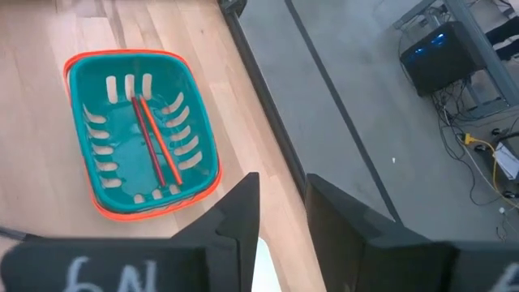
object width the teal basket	6.3 inches
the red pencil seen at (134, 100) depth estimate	17.5 inches
